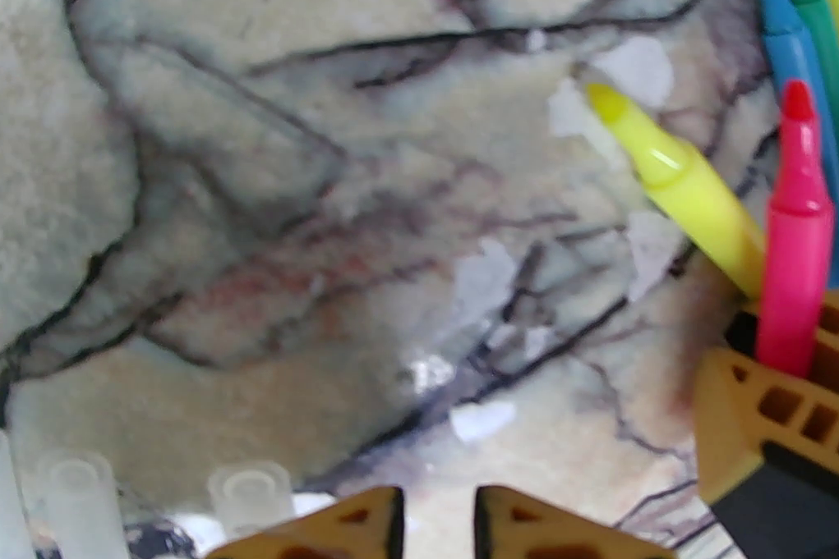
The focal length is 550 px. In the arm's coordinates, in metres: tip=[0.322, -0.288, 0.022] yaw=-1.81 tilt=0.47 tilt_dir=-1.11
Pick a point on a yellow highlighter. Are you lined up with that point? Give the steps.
Yellow highlighter: pixel (681, 182)
Where the gripper would land: (386, 449)
Error right in the picture: about 0.061 m
Error up in the picture: about 0.053 m
Picture right, in the arm's axes = (cos(yaw), sin(yaw)) = (cos(-1.81), sin(-1.81)) = (-0.237, -0.972)
Picture up, in the arm's axes = (-sin(yaw), cos(yaw)) = (0.972, -0.237)
Move = error right * picture right + error up * picture up = 0.061 * (-0.237, -0.972) + 0.053 * (0.972, -0.237) = (0.037, -0.072) m
Target = tip + move = (0.322, -0.288) + (0.037, -0.072) = (0.359, -0.360) m
Length of the move = sqrt(0.037^2 + (-0.072)^2) = 0.081 m
Lined up (within 0.02 m)? 0.081 >= 0.02, so no
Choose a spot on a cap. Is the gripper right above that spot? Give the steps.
Cap: pixel (79, 486)
Where the gripper would land: (386, 449)
Error right in the picture: about -0.065 m
Error up in the picture: about -0.003 m
Picture right, in the arm's axes = (cos(yaw), sin(yaw)) = (cos(-1.81), sin(-1.81)) = (-0.237, -0.972)
Picture up, in the arm's axes = (-sin(yaw), cos(yaw)) = (0.972, -0.237)
Move = error right * picture right + error up * picture up = -0.065 * (-0.237, -0.972) + (-0.003) * (0.972, -0.237) = (0.012, 0.064) m
Target = tip + move = (0.322, -0.288) + (0.012, 0.064) = (0.334, -0.224) m
Length of the move = sqrt(0.012^2 + 0.064^2) = 0.065 m
Lined up (within 0.02 m)? 0.065 >= 0.02, so no
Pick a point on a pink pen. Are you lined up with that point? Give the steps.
Pink pen: pixel (798, 208)
Where the gripper would land: (386, 449)
Error right in the picture: about 0.071 m
Error up in the picture: about 0.050 m
Picture right, in the arm's axes = (cos(yaw), sin(yaw)) = (cos(-1.81), sin(-1.81)) = (-0.237, -0.972)
Picture up, in the arm's axes = (-sin(yaw), cos(yaw)) = (0.972, -0.237)
Move = error right * picture right + error up * picture up = 0.071 * (-0.237, -0.972) + 0.050 * (0.972, -0.237) = (0.032, -0.081) m
Target = tip + move = (0.322, -0.288) + (0.032, -0.081) = (0.354, -0.369) m
Length of the move = sqrt(0.032^2 + (-0.081)^2) = 0.087 m
Lined up (within 0.02 m)? 0.087 >= 0.02, so no
